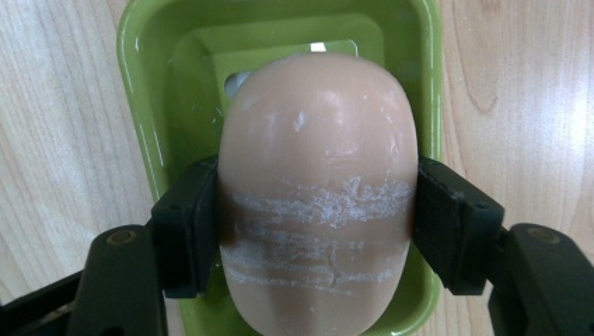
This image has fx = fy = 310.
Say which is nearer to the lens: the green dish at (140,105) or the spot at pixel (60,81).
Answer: the green dish at (140,105)
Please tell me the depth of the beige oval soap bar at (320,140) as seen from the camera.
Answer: 63 millimeters
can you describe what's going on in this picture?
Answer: a gripper has its two black fingers on either side of a rounded, peach-beige bar that looks like soap, with whitish scuffs across it. the bar is over a green dish with rounded corners, which sits on a light wood-grain surface.
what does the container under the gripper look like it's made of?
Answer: it looks like it's made of shiny plastic.
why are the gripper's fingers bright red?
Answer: they're not red, they're black.
